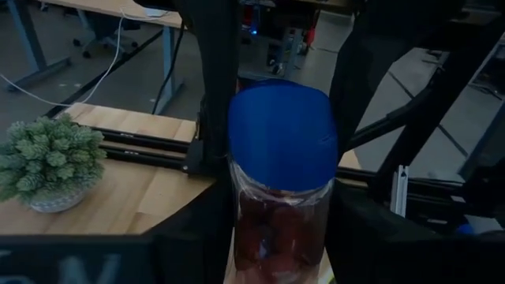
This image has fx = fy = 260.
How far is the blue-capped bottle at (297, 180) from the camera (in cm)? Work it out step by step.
True span ~ 3.4 cm
Edges: (233, 183), (334, 179)
Span in pixels = sqrt((334 - 233)**2 + (183 - 179)**2) = 101 px
Distance from the camera = focal length * true span / span in pixels = 260 * 3.4 / 101 = 8.8 cm
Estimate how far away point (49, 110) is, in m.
2.028
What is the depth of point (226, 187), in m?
0.090
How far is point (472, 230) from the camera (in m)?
0.578
